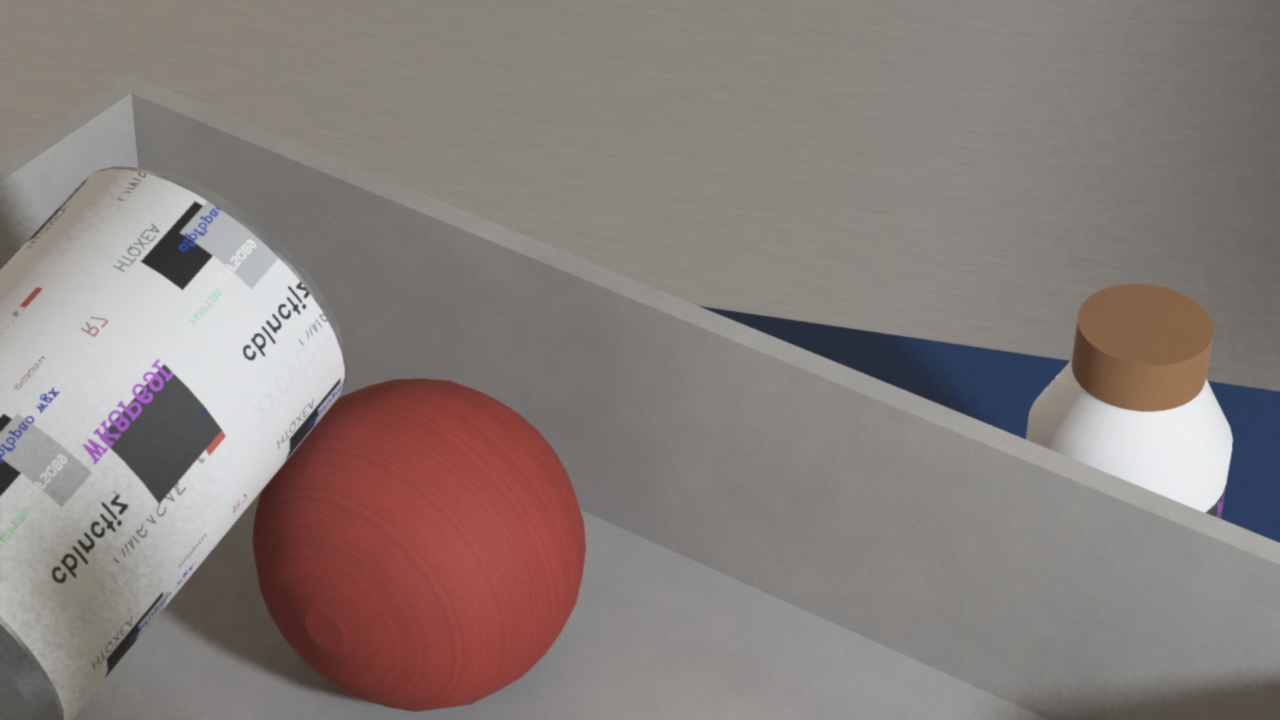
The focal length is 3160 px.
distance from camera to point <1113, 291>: 0.709 m
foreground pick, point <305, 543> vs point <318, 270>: point <305, 543>
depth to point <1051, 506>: 0.702 m
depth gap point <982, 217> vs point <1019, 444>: 1.323 m
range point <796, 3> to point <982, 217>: 0.282 m
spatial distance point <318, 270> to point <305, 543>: 0.125 m
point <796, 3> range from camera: 2.231 m
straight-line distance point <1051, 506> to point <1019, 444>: 0.015 m
